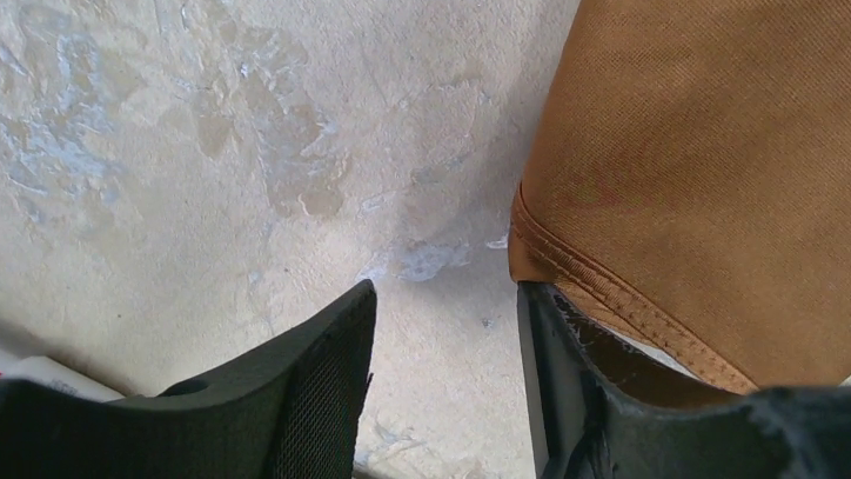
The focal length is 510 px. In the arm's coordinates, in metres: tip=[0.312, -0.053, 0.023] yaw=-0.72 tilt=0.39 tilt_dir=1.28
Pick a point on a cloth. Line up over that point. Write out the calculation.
Cloth: at (742, 205)
Where the gripper would land: (462, 263)
Offset right in the picture: about 0.077 m
Offset up in the picture: about 0.028 m
Picture right, in the arm's axes = (cos(yaw), sin(yaw)) = (cos(-0.72), sin(-0.72)) = (0.752, -0.659)
Picture up, in the arm's axes = (-sin(yaw), cos(yaw)) = (0.659, 0.752)
Move = offset right * picture right + offset up * picture up = 0.077 * (0.752, -0.659) + 0.028 * (0.659, 0.752) = (0.076, -0.030) m
Target = tip + move = (0.312, -0.053) + (0.076, -0.030) = (0.388, -0.083) m
Distance to move = sqrt(0.076^2 + (-0.030)^2) = 0.082 m
Lined up already (within 0.02 m)? 0.082 >= 0.02, so no
